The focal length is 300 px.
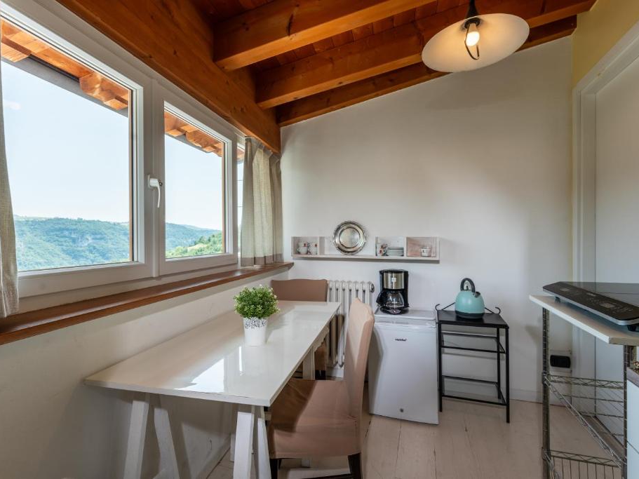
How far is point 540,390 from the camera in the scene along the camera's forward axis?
2.25 metres

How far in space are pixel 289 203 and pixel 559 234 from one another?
2.16 meters

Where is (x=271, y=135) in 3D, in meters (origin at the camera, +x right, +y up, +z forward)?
(-0.42, 0.91, 2.62)

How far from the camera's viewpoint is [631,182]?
172 cm

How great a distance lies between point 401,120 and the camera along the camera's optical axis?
2.54m

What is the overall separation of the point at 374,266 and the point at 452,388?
115 centimetres

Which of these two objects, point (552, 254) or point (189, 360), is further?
point (552, 254)

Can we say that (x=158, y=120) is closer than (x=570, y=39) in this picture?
Yes

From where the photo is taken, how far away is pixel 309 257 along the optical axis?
2705 mm

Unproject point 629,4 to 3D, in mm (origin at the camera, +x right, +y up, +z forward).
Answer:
(1623, 1232, 1571)

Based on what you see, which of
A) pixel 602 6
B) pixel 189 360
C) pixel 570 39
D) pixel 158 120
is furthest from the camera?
pixel 570 39

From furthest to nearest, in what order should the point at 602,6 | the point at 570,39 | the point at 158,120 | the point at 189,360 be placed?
the point at 570,39 > the point at 602,6 > the point at 158,120 > the point at 189,360

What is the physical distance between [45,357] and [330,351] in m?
2.01

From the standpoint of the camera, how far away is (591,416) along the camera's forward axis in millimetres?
2047

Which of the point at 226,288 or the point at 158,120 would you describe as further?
the point at 226,288

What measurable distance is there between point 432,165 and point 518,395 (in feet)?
6.26

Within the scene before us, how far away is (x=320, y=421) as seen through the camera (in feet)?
3.94

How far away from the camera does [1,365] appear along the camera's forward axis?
30.8 inches

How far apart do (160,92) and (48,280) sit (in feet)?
3.31

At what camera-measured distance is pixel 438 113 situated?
2.46 m

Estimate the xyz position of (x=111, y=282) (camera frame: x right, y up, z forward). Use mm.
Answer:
(-859, -176, 1232)

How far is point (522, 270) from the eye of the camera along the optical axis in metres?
2.28

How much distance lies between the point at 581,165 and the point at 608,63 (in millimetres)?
626
